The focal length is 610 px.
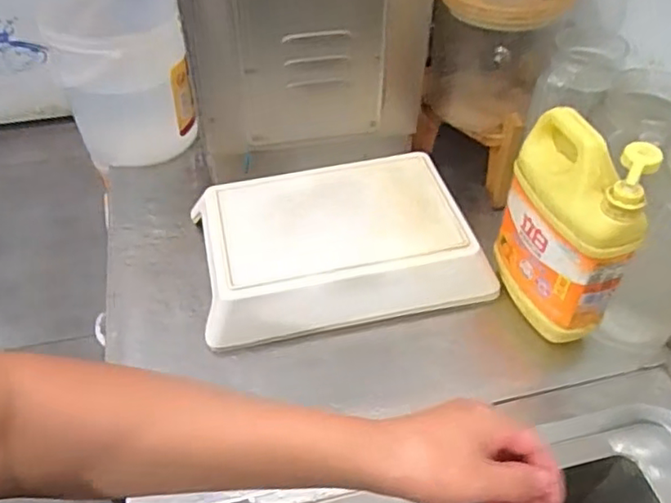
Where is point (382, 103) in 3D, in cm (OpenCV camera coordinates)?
(5.8, -18.1, 74.5)

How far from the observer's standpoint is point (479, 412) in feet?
1.214

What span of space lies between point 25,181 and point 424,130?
4.498 ft

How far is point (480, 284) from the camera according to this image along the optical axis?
0.692 meters

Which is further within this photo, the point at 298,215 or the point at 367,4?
the point at 298,215

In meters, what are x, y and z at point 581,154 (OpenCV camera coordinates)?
(0.223, -0.088, 0.551)

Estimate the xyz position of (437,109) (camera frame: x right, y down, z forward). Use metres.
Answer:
(0.133, -0.186, 0.796)

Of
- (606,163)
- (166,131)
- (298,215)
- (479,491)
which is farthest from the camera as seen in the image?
(166,131)

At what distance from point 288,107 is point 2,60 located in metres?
1.456

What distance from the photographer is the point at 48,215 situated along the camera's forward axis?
170.9 centimetres

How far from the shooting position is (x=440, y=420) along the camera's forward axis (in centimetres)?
35.9

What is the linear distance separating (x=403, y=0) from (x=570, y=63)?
0.187 metres

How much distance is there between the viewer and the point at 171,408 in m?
0.324

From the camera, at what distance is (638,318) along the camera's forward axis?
0.660 meters

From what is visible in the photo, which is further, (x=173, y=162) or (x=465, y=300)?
(x=173, y=162)

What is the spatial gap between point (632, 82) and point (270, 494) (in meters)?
0.548

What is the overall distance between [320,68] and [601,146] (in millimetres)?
318

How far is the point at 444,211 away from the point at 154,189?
40.0cm

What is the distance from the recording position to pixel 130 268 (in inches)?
28.46

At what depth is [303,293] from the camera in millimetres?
650

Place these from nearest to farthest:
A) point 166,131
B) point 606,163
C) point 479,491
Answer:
point 479,491 → point 606,163 → point 166,131

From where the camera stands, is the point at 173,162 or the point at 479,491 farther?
the point at 173,162

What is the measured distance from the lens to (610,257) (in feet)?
1.793
